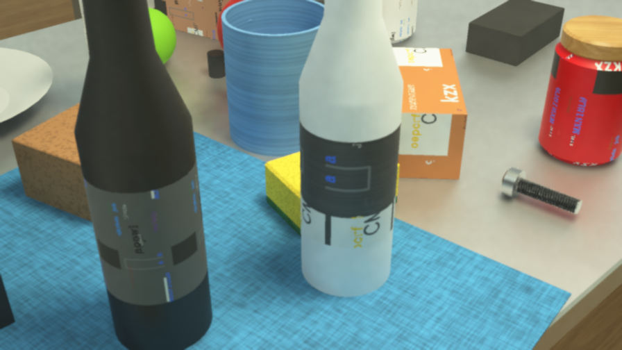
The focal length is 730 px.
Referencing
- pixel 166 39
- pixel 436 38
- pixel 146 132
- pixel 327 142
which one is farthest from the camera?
pixel 436 38

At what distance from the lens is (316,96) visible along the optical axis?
400mm

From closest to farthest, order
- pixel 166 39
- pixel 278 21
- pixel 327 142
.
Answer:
pixel 327 142 < pixel 278 21 < pixel 166 39

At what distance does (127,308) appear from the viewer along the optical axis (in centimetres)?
41.0

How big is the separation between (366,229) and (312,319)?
6.6 centimetres

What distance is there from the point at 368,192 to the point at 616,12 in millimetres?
624

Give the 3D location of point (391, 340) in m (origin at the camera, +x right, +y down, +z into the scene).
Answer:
(0.048, 0.099, 0.436)

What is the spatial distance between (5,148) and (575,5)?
0.70 metres

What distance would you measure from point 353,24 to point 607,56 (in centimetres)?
25.9

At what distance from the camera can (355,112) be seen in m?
0.40

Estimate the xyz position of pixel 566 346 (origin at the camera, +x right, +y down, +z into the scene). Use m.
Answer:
(0.584, 0.392, 1.667)

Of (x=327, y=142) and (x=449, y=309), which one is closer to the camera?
(x=327, y=142)

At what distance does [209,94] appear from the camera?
2.353 feet

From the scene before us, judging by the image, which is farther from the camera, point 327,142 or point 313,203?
point 313,203

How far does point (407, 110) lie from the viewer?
1.828 feet

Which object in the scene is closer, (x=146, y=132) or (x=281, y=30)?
(x=146, y=132)

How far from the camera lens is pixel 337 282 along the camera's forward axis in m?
0.46

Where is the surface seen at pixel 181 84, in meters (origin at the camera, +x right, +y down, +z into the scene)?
(-0.131, -0.092, 0.736)

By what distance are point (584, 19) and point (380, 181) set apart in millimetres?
272

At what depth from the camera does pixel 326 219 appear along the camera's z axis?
43.9 centimetres

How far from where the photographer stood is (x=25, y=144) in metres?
0.53

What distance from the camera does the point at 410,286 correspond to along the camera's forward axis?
0.48 m

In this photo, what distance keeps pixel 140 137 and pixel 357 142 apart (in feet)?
0.40
